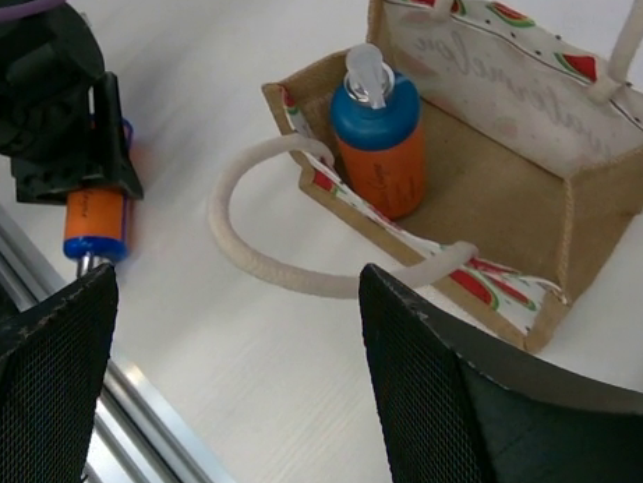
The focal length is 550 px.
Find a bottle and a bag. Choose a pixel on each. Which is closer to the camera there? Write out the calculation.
Bottle: at (375, 106), depth ≈ 31.3 cm
Bag: at (548, 151), depth ≈ 39.0 cm
Compare the depths: 31.3 < 39.0
Answer: bottle
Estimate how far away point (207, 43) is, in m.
0.580
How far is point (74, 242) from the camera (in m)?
0.463
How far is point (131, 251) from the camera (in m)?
0.510
